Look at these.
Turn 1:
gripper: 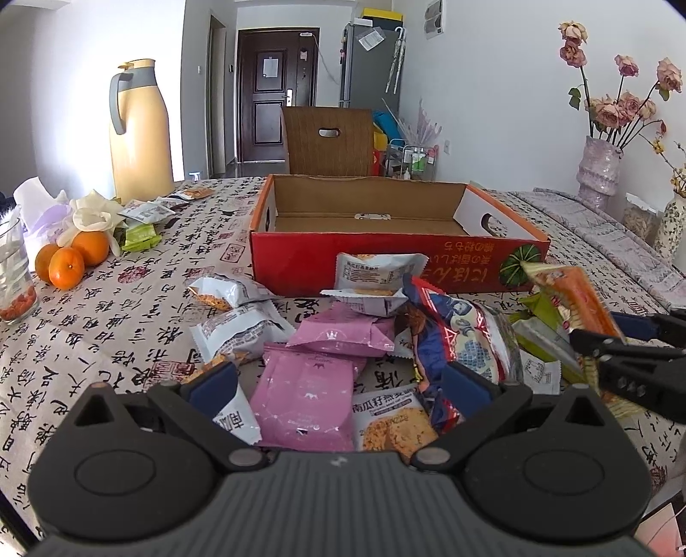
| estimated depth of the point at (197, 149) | 276.5 centimetres |
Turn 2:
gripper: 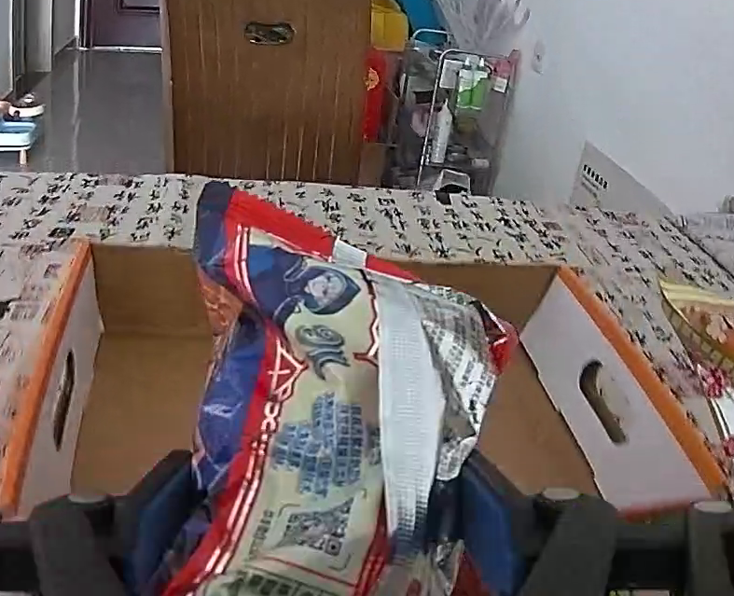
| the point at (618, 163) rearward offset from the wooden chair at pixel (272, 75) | 36.1 centimetres |
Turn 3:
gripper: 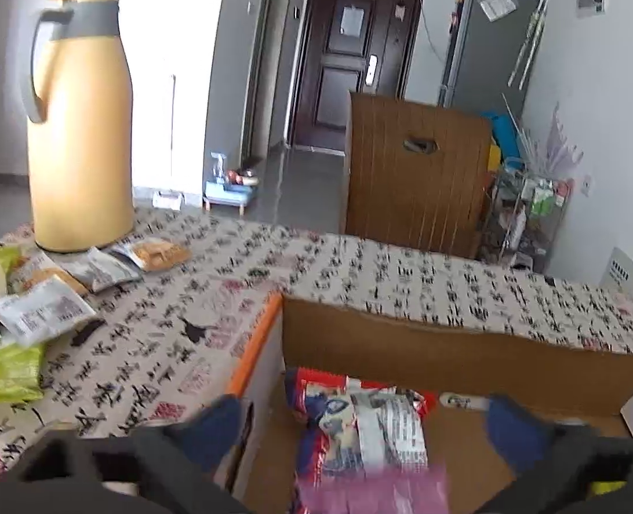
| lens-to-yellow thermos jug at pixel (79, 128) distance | 41.6 centimetres |
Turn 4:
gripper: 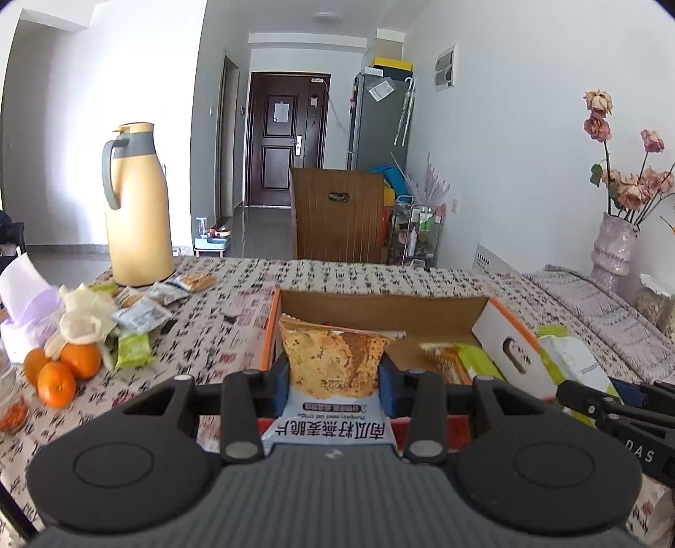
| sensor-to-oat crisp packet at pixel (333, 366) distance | 12.4 centimetres |
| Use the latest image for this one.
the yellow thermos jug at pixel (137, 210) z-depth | 48.3 centimetres |
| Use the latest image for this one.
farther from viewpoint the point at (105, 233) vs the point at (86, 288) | the point at (105, 233) |
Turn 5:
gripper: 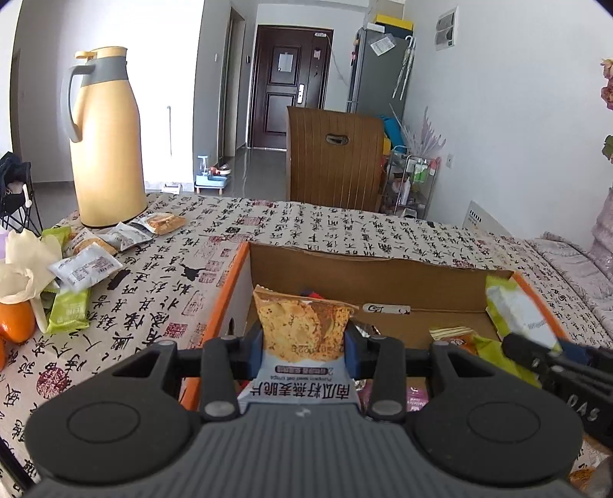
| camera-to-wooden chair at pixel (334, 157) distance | 103.7 centimetres |
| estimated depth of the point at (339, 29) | 346.9 centimetres |
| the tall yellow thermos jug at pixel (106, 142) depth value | 35.2 centimetres |
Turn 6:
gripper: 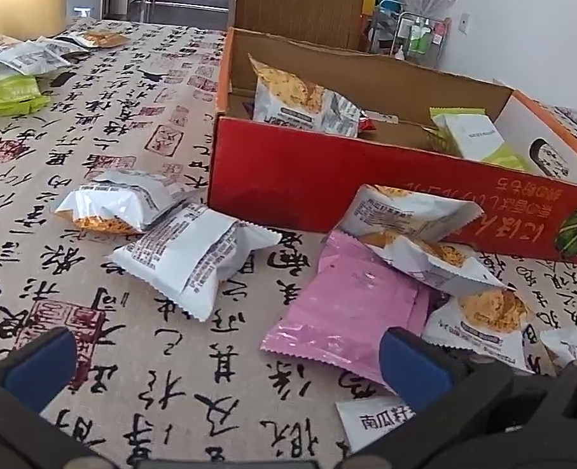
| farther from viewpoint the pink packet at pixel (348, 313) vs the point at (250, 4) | the point at (250, 4) |
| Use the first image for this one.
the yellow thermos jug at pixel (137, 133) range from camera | 48.8 centimetres |
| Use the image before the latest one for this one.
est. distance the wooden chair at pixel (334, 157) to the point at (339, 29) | 393.9 centimetres |
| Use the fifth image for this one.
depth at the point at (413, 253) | 45.0 centimetres |
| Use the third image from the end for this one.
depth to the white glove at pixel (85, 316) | 31.6 centimetres |
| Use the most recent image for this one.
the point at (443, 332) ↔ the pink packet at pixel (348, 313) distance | 5.3 centimetres |
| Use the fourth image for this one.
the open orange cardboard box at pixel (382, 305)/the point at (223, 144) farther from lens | the point at (223, 144) |
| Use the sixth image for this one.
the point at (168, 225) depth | 24.0 centimetres |
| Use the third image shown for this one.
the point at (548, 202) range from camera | 171.4 centimetres |
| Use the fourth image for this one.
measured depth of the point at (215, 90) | 268.2 centimetres |
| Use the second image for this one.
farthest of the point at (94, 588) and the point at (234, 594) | the point at (234, 594) |
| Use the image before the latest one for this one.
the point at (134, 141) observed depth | 40.2 centimetres |
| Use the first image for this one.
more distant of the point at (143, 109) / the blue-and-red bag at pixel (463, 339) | the point at (143, 109) |
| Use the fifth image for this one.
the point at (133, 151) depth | 40.5 centimetres |
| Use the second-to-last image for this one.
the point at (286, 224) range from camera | 47.8 centimetres |
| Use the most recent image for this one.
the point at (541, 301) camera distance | 29.7 centimetres |
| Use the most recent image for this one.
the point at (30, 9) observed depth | 50.5 centimetres |
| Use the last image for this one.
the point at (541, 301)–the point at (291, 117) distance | 21.8 centimetres |
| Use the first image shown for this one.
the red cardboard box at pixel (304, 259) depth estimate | 28.6 centimetres |
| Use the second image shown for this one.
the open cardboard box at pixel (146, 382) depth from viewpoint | 41.6 centimetres |
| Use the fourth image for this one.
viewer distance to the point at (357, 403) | 11.9 centimetres |
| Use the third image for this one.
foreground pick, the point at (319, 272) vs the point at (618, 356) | the point at (618, 356) |
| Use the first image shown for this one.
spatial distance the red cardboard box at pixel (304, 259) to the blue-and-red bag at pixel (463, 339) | 15.7 centimetres |
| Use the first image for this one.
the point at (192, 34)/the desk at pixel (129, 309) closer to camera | the desk at pixel (129, 309) |
